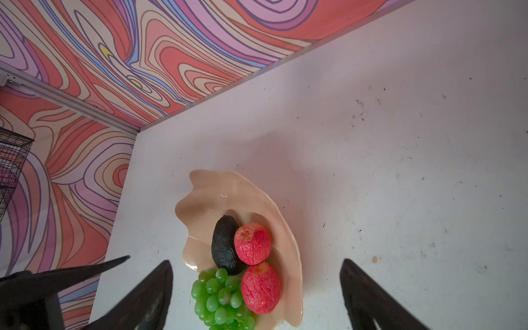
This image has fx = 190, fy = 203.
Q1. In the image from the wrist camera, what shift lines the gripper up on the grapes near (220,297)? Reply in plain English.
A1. Move 4.8 cm to the left and 19.7 cm down.

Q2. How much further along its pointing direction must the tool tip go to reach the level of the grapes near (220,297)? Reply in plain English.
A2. Close to 9.8 cm.

